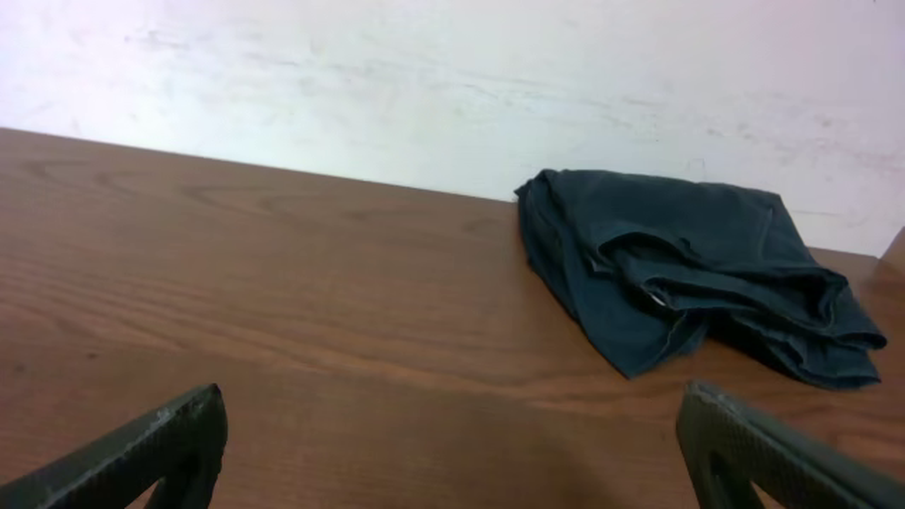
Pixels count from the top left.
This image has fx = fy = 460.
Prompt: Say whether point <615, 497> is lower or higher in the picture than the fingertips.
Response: lower

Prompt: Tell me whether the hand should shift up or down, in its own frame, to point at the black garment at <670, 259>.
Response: down

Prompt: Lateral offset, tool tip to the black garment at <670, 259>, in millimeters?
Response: 180mm right

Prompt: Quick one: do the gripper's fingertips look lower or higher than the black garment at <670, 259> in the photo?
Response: lower

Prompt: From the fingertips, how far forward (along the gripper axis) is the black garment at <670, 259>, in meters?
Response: 0.266m

